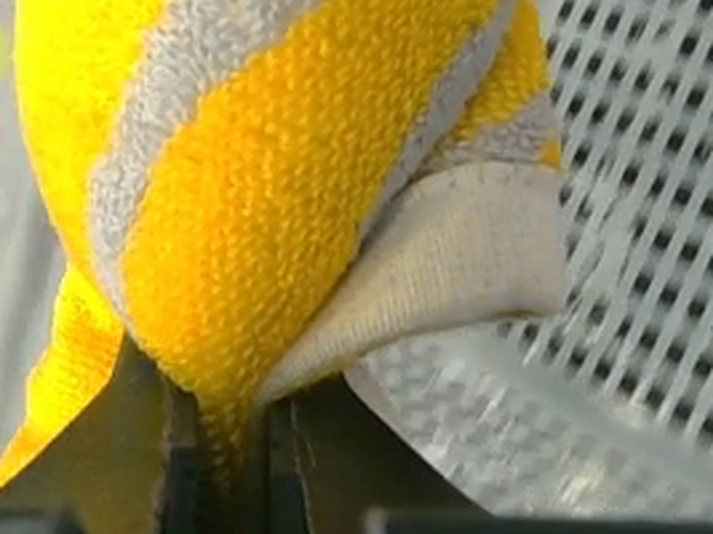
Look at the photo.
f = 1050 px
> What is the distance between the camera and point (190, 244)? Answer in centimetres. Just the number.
9.9
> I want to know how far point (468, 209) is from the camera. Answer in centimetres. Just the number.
10.9
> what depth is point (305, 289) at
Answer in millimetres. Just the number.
101
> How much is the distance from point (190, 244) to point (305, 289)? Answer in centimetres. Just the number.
1.2
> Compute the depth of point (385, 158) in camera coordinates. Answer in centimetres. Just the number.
10.2
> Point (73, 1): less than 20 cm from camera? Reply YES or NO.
YES
